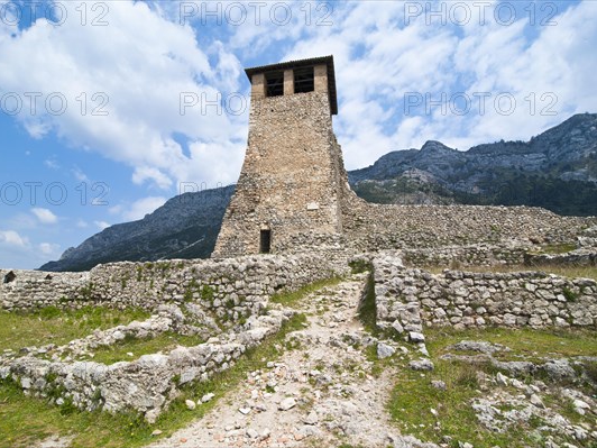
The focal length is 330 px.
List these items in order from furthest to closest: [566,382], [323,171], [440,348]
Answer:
1. [323,171]
2. [440,348]
3. [566,382]

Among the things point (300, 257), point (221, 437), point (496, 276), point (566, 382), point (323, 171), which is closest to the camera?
point (221, 437)

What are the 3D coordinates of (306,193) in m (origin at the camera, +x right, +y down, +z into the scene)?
(0.57, -2.13, 23.34)

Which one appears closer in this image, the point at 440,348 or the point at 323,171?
the point at 440,348

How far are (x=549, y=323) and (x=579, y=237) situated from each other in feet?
49.1

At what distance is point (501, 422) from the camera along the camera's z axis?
235 inches

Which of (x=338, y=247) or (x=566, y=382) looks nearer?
(x=566, y=382)

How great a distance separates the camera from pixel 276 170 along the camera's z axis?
956 inches

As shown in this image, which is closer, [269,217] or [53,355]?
[53,355]

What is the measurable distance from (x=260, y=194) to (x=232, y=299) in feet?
41.9

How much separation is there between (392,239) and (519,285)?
14514 mm

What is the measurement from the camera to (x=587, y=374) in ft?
23.6

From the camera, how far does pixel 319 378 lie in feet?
24.2

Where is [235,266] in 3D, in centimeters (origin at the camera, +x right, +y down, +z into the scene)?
(-243, 162, 1266)

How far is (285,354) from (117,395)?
154 inches

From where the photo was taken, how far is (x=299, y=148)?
963 inches

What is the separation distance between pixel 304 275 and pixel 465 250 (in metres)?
8.89

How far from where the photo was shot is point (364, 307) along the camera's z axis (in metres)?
11.5

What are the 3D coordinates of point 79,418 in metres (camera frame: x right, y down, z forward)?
(-4.50, 3.98, 6.71)

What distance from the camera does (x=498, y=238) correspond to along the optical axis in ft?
78.5

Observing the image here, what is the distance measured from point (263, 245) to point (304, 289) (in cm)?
938

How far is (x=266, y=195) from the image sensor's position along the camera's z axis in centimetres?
2369

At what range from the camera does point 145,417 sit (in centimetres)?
633
